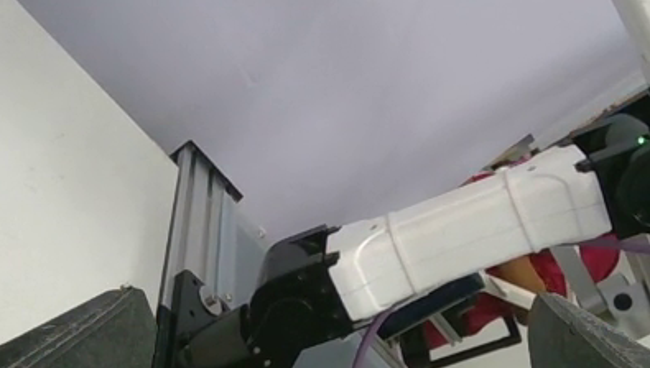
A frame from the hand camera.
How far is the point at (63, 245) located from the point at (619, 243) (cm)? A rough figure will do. It comes to 39 cm.
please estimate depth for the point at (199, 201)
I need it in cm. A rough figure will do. Around 76 cm.
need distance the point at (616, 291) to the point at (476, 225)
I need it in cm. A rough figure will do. I'd say 46 cm.
